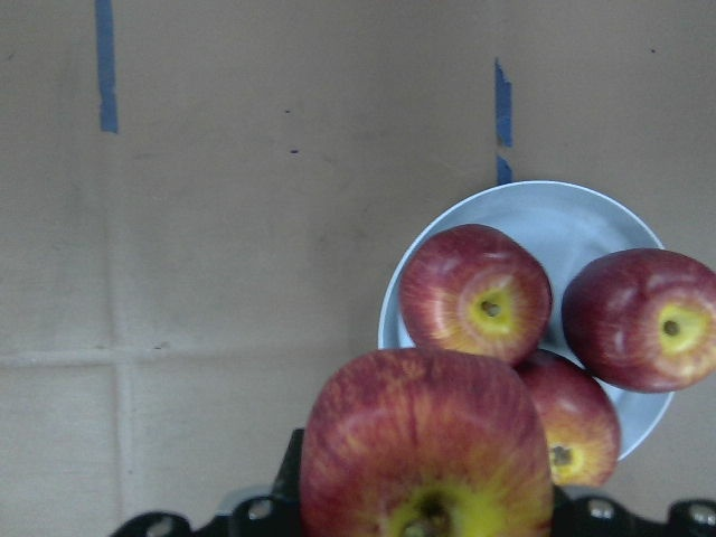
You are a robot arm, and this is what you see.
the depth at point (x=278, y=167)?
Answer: about 31.1 centimetres
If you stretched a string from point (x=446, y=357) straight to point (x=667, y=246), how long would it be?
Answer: about 26.5 centimetres
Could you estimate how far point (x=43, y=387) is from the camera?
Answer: about 31.4 centimetres
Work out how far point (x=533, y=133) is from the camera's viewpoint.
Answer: about 31.6 centimetres
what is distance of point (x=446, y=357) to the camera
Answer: about 12.5 centimetres
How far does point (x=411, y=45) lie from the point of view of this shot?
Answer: about 31.0 centimetres
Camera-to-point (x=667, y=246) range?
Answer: about 32.4 centimetres
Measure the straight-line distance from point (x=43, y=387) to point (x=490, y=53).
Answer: about 33.8 centimetres
